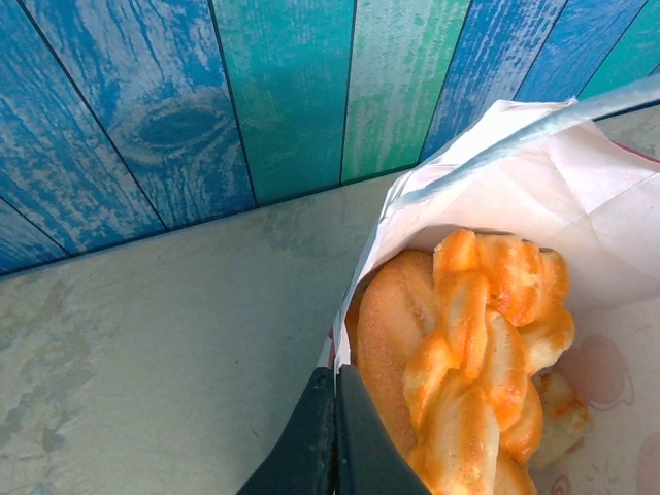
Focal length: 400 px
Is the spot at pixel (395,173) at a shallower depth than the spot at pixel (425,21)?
No.
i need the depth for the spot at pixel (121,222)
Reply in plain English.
Its depth is about 15.0 in.
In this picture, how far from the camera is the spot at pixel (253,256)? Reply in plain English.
Its depth is about 15.3 in.
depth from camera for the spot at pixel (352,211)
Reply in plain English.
16.3 in.
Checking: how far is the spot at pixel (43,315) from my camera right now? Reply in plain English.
The spot at pixel (43,315) sits about 14.0 in away.
